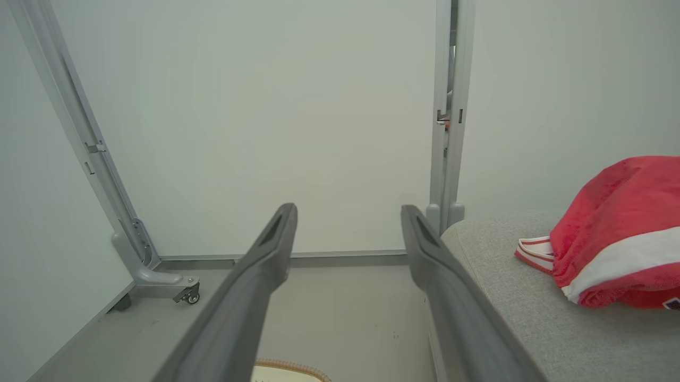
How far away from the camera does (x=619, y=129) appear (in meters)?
0.62

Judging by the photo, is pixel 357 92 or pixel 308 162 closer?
pixel 357 92

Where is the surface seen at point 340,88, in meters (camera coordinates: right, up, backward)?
(0.002, 0.256, -0.648)

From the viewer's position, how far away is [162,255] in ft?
3.00

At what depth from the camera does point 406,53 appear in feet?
1.99

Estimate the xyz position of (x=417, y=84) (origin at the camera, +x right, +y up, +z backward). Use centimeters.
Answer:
(18.8, 25.9, -63.1)

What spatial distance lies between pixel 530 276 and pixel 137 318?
100.2 cm

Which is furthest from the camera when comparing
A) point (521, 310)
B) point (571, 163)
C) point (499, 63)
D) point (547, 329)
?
point (571, 163)

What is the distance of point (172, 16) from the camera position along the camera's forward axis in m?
0.60

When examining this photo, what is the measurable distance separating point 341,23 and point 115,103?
655mm

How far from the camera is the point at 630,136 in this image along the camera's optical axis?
624 millimetres

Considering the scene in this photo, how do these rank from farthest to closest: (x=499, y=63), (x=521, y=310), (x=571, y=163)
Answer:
1. (x=571, y=163)
2. (x=499, y=63)
3. (x=521, y=310)

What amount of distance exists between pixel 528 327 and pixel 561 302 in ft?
0.16

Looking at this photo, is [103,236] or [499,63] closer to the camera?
[499,63]

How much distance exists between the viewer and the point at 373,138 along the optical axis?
2.267 feet

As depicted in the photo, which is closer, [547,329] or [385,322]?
[547,329]

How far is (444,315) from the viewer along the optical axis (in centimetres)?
6.7

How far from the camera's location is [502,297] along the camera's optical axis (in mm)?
313

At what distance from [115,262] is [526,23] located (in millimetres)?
1230

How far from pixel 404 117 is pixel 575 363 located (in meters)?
0.56

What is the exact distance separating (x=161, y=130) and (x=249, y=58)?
33.8cm

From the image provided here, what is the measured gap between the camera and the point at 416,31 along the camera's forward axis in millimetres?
587

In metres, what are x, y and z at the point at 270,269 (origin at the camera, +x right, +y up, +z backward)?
(-0.022, -0.026, -0.084)
